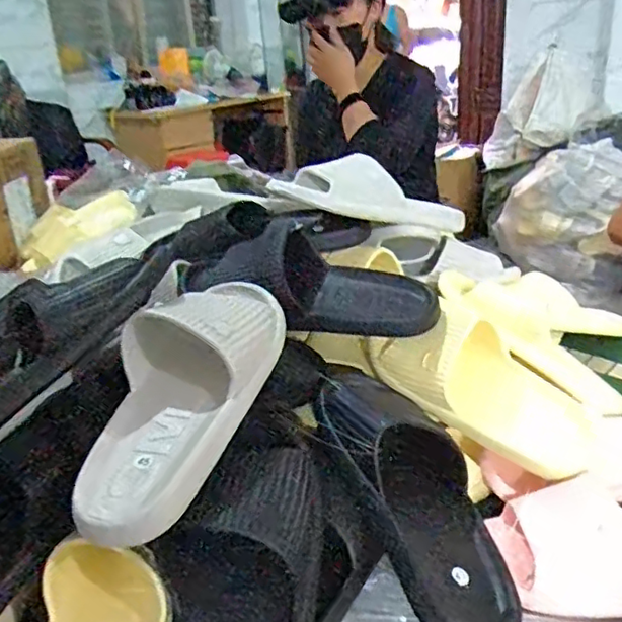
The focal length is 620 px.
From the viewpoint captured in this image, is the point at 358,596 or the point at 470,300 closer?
the point at 358,596

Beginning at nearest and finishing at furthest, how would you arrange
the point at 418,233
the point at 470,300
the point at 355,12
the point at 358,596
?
the point at 358,596 → the point at 470,300 → the point at 418,233 → the point at 355,12

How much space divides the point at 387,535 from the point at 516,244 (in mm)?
2244

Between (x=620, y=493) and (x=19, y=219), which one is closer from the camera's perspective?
(x=620, y=493)

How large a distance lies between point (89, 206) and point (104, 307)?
0.877 m

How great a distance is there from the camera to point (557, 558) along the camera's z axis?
0.504 metres

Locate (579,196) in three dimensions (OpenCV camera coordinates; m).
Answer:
(1.034, -0.442, 2.377)

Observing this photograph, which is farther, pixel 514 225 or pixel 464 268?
pixel 514 225

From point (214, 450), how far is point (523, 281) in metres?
0.550

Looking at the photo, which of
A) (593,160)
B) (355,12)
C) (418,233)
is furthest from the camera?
(593,160)

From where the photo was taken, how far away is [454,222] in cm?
80.8

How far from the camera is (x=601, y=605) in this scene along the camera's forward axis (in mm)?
477

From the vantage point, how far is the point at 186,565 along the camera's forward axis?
1.386 feet

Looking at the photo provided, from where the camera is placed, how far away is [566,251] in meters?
2.422

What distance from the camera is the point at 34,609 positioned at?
448 millimetres

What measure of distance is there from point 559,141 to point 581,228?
47.1 cm

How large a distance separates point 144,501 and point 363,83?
1074 millimetres

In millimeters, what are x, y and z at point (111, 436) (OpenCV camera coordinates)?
(-148, 93, 458)

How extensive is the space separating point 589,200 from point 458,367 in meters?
2.037

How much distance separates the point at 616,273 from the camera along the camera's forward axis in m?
2.370

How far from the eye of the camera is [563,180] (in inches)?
96.19

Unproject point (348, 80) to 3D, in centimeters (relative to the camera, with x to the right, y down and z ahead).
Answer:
(7.8, -47.2, 126.7)

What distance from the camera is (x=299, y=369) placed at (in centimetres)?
60.8
